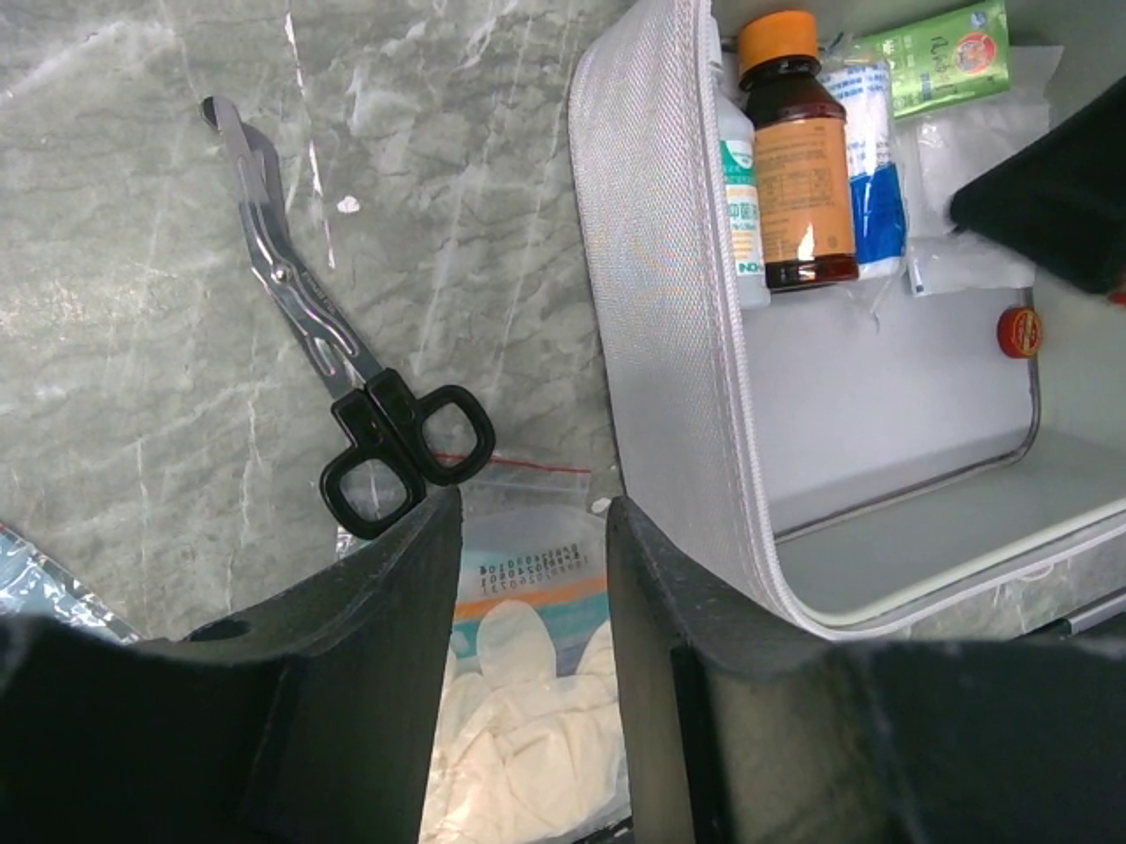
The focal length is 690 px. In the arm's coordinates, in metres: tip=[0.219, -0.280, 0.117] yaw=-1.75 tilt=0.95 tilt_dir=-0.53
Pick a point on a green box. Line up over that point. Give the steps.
Green box: at (947, 60)
Spot straight below the gripper: (420, 472)
Offset right in the image: about 0.199 m
Offset up in the image: about 0.166 m
Image right, in the arm's axes = (cos(yaw), sin(yaw)) = (cos(-1.75), sin(-1.75)) = (-0.178, -0.984)
Image up, in the arm's axes = (-sin(yaw), cos(yaw)) = (0.984, -0.178)
Move = offset right * image right + offset up * image up = 0.199 * (-0.178, -0.984) + 0.166 * (0.984, -0.178) = (0.128, -0.225) m
Goal = tip + move = (0.219, -0.280) + (0.128, -0.225) = (0.347, -0.505) m
Distance to move = sqrt(0.128^2 + (-0.225)^2) = 0.259 m
Lined up before moving (within 0.02 m)? 0.259 >= 0.02, so no
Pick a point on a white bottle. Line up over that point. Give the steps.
White bottle: at (736, 130)
Spot straight below the gripper: (420, 472)
Offset right in the image: about 0.091 m
Offset up in the image: about 0.116 m
Image right, in the arm's axes = (cos(yaw), sin(yaw)) = (cos(-1.75), sin(-1.75)) = (-0.178, -0.984)
Image up, in the arm's axes = (-sin(yaw), cos(yaw)) = (0.984, -0.178)
Move = offset right * image right + offset up * image up = 0.091 * (-0.178, -0.984) + 0.116 * (0.984, -0.178) = (0.098, -0.110) m
Goal = tip + move = (0.219, -0.280) + (0.098, -0.110) = (0.317, -0.390) m
Distance to move = sqrt(0.098^2 + (-0.110)^2) = 0.147 m
Lined up before moving (within 0.02 m)? 0.147 >= 0.02, so no
